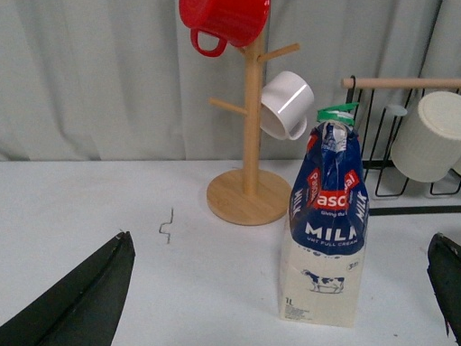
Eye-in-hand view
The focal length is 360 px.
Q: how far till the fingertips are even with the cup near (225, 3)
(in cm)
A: Approximately 29.5 cm.
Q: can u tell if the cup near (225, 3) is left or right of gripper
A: For the cup near (225, 3), it's left.
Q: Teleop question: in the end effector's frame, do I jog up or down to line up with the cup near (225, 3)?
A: It's up in the gripper's frame.
